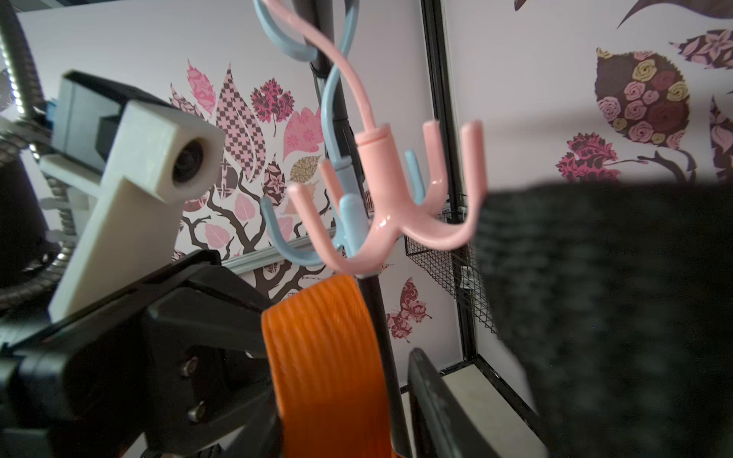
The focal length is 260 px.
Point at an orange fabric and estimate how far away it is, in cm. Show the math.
Location: (332, 353)
Edges: (273, 380), (381, 363)
Size in pixels = √((381 − 273)² + (380 − 363)²) = 109 px
Actual size ≈ 3.3 cm
Depth = focal length × actual size / size in pixels = 260 × 3.3 / 109 = 7.9 cm
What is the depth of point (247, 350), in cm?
11.3
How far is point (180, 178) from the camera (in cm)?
11.0
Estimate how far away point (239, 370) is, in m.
0.137
